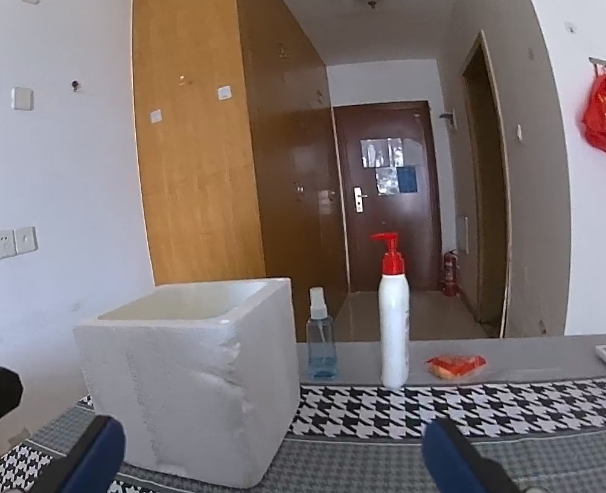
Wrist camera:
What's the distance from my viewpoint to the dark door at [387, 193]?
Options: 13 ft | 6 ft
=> 13 ft
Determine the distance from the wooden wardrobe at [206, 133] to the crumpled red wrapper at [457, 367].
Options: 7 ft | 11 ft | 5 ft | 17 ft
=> 5 ft
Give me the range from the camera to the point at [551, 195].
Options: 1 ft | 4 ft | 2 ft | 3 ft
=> 4 ft
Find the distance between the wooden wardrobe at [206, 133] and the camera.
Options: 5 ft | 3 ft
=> 5 ft
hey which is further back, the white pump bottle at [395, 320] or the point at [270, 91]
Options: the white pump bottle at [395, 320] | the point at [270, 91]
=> the point at [270, 91]
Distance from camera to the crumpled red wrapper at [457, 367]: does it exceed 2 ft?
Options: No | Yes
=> No
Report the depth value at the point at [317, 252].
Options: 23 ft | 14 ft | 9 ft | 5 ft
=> 9 ft
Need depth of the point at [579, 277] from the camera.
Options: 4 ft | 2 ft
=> 4 ft
